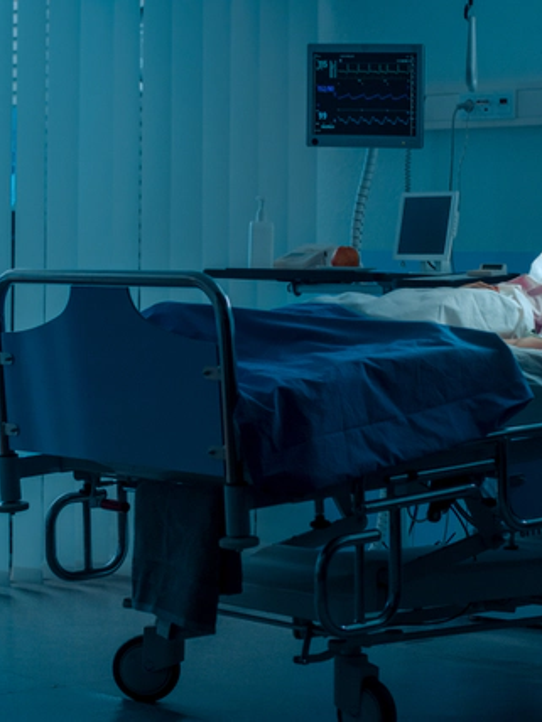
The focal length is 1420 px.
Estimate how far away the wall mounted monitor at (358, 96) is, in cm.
375.2
